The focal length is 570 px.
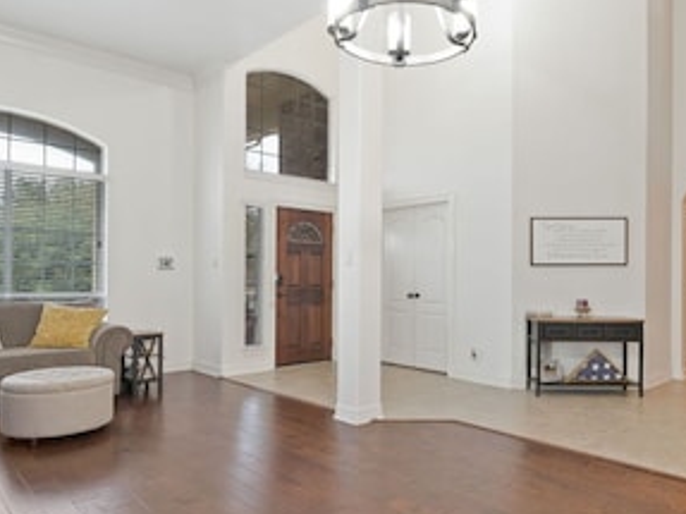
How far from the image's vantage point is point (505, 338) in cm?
562

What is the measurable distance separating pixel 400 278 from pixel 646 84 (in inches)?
133

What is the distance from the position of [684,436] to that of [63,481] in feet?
12.7

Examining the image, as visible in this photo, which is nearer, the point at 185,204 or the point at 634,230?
the point at 634,230

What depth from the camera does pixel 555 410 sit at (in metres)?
4.53

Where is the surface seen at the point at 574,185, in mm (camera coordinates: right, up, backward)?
(2393, 722, -5620)

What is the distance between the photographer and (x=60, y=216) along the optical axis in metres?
5.91

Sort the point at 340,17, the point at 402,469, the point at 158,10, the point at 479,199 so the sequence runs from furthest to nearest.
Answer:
the point at 479,199, the point at 158,10, the point at 402,469, the point at 340,17

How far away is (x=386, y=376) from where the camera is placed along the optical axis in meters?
6.20

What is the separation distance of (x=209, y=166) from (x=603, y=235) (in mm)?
4229

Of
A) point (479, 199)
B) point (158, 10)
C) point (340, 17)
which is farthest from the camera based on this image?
point (479, 199)

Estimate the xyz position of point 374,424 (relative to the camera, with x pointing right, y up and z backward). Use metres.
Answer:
(0.26, -1.25, -4.19)

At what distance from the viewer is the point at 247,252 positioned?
21.3 feet

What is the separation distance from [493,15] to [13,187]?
5.00m

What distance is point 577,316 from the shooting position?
17.6 feet

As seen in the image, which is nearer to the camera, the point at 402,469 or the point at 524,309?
the point at 402,469

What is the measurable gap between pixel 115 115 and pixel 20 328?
7.58 ft

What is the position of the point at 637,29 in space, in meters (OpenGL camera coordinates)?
(2.98, 2.27, -5.53)

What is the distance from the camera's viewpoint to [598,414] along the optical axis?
14.3ft

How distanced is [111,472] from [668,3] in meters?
6.72

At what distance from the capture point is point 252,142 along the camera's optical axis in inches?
261

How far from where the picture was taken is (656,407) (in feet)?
14.9

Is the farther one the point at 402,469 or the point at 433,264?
the point at 433,264
